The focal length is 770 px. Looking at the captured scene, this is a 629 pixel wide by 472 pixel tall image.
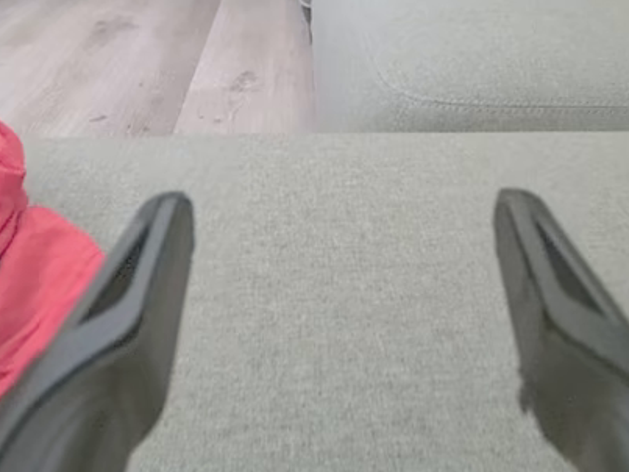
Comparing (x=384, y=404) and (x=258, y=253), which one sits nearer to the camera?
(x=384, y=404)

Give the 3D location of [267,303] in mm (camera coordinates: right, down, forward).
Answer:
(-18, 26, 307)

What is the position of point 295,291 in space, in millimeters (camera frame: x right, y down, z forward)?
(-7, 22, 312)

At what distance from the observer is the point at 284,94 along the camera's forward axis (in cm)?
157.8

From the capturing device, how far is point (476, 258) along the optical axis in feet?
1.107

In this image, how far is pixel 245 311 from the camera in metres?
0.301

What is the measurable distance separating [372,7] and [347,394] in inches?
28.23

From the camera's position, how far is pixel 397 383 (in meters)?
0.269

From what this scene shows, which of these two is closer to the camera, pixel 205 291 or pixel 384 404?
pixel 384 404

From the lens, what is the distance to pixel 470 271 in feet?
1.078

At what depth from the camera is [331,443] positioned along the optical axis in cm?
24.8

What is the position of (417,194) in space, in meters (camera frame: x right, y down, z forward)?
(0.053, -0.021, 0.390)

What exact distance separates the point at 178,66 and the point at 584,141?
4.529 ft

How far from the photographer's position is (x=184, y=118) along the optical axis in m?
1.455

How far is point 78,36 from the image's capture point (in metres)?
1.894

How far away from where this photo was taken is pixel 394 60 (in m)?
0.729

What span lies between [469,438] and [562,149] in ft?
0.827

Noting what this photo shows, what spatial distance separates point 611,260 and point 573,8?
1.843 feet

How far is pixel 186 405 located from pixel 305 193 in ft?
0.517

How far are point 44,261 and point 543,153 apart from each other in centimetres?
28.5
